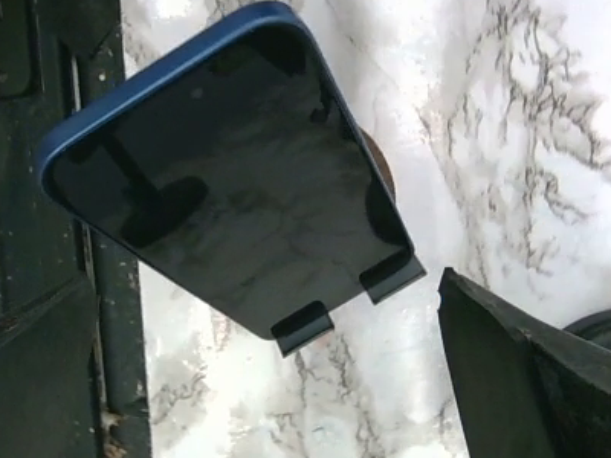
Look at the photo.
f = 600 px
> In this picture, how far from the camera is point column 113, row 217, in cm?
About 14.8 centimeters.
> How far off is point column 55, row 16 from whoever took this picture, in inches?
Maybe 11.5 inches.
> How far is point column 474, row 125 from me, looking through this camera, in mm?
Looks like 284 millimeters.
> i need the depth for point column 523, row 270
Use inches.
I'd estimate 11.4 inches.
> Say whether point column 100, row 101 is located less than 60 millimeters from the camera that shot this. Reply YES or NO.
NO.
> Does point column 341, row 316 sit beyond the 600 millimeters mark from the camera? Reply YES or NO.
NO.
